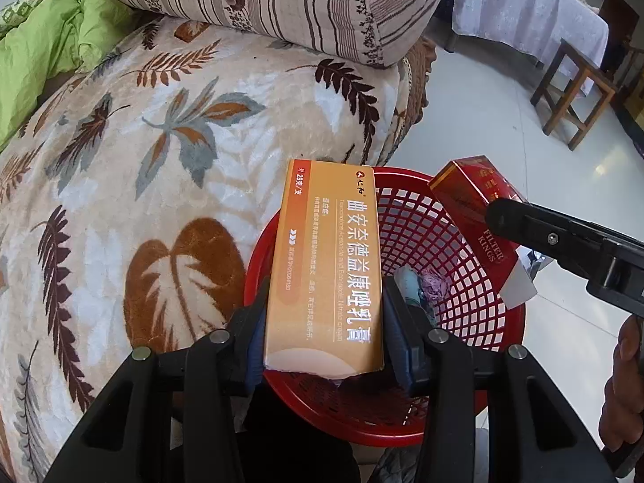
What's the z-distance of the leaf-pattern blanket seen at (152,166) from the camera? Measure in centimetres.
21.5 cm.
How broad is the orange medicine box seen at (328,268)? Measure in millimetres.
44 mm.
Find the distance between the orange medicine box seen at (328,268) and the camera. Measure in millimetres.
108 mm.
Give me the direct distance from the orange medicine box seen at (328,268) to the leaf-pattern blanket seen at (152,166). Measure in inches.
8.2 in.
